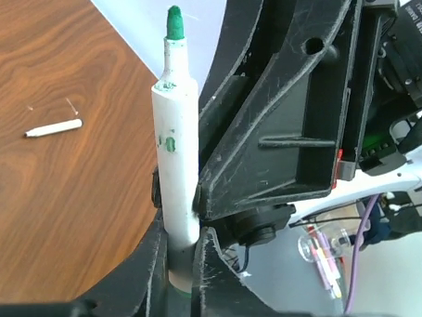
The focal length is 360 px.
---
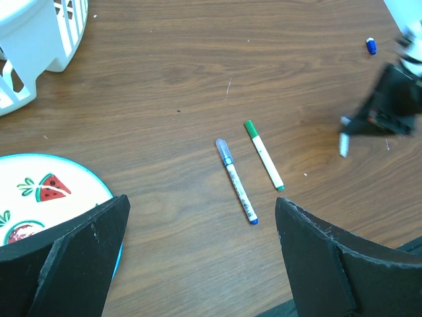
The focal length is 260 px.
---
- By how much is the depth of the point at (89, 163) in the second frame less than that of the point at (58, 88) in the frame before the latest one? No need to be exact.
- 12 cm.
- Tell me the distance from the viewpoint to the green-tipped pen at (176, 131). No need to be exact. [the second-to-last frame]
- About 10 cm.
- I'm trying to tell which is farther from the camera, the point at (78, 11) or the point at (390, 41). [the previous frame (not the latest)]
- The point at (78, 11).
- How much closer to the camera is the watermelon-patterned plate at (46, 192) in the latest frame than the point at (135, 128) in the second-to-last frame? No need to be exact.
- 25 cm.
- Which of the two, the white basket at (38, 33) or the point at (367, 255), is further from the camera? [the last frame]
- The white basket at (38, 33).
